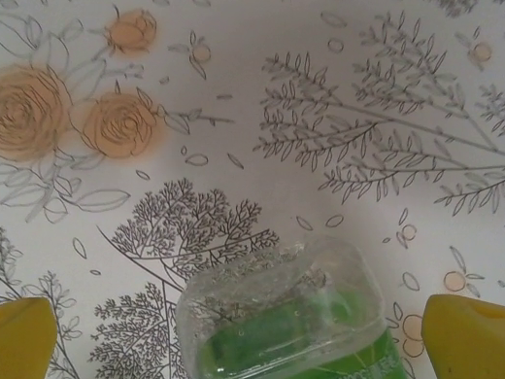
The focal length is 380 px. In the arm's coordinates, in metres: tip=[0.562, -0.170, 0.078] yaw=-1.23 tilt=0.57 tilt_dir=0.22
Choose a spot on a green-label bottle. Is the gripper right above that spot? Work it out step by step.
Green-label bottle: pixel (291, 335)
Where the gripper would land: (235, 302)
Offset right in the image: about 0.013 m
Offset up in the image: about -0.006 m
Image right, in the arm's axes = (cos(yaw), sin(yaw)) = (cos(-1.23), sin(-1.23)) = (0.334, -0.942)
Image up, in the arm's axes = (-sin(yaw), cos(yaw)) = (0.942, 0.334)
Move = offset right * image right + offset up * image up = 0.013 * (0.334, -0.942) + (-0.006) * (0.942, 0.334) = (-0.001, -0.014) m
New position = tip + move = (0.562, -0.170) + (-0.001, -0.014) = (0.561, -0.184) m
Length of the move = sqrt((-0.001)^2 + (-0.014)^2) = 0.014 m
Lined up (within 0.02 m)? 0.014 < 0.02, so yes
